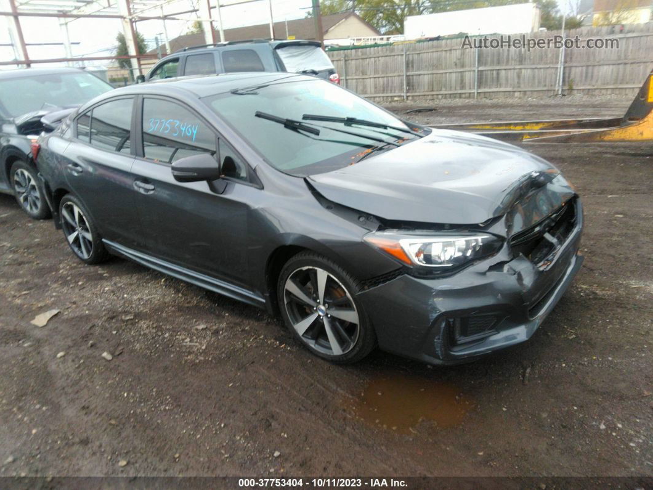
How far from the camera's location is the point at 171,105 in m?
3.85

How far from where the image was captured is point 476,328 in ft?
8.93

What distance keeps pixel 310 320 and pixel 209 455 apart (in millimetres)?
999

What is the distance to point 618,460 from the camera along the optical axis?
2361 millimetres

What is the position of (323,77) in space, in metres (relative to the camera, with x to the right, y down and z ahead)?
(-0.05, -3.29, 10.10)

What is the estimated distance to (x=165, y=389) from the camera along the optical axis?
319 cm

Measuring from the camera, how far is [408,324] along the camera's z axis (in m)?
2.72

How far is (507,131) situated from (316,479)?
685 centimetres

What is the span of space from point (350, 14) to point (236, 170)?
50.9m

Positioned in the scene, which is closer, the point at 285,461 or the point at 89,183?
the point at 285,461

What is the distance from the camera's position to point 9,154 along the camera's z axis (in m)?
6.64

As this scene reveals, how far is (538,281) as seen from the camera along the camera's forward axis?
110 inches

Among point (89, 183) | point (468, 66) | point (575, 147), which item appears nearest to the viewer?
point (89, 183)

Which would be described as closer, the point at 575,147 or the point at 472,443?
the point at 472,443

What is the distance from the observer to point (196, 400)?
3064 mm

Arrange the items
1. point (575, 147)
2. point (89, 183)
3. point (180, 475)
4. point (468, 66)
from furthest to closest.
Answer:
point (468, 66)
point (575, 147)
point (89, 183)
point (180, 475)

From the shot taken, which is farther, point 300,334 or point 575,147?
point 575,147

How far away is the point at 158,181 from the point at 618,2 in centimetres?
4192

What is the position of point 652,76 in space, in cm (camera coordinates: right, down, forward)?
(409, -211, 646)

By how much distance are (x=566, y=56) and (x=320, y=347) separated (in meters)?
16.9

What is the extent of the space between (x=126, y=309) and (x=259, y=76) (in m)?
2.22

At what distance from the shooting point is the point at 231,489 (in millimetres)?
2436

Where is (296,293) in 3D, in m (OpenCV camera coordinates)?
(-0.19, 0.31, 3.24)
